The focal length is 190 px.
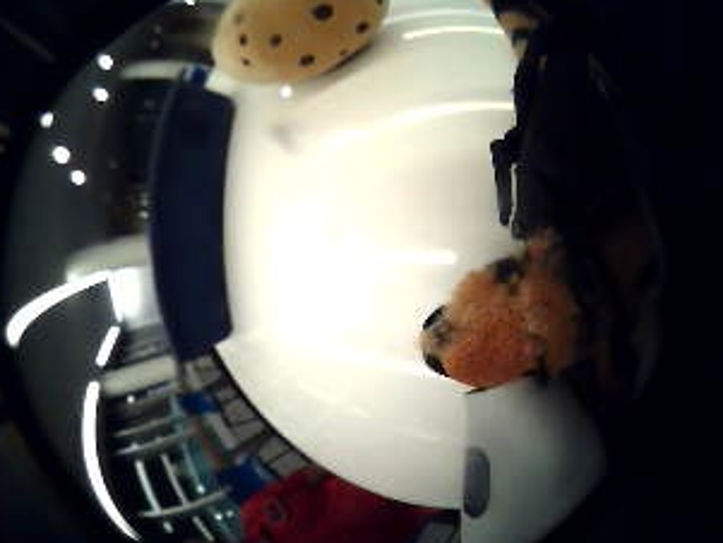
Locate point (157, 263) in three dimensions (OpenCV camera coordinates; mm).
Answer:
(-206, -3, 117)

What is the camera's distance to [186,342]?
16.1 cm

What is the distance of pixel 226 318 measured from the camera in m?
0.217

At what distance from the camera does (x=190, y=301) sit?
0.164 m

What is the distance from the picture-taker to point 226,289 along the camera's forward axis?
211 millimetres

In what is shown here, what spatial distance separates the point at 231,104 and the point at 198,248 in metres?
0.201

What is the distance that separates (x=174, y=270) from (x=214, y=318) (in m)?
0.091

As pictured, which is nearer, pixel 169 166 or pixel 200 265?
pixel 169 166

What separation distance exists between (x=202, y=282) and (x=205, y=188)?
118mm

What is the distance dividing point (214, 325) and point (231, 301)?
43 millimetres

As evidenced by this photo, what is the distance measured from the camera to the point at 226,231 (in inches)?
7.48

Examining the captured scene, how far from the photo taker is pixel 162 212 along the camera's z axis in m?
0.112

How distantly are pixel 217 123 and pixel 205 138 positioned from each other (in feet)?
0.091

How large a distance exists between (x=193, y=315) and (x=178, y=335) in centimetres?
3.2

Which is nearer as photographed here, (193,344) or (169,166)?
(169,166)

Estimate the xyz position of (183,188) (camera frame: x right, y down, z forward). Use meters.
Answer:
(-0.188, -0.089, 0.128)

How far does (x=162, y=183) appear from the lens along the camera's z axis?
103mm

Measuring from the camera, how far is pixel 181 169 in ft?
0.388

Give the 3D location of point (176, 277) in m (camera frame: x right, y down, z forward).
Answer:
(-0.204, 0.013, 0.143)

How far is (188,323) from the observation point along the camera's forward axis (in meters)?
0.164
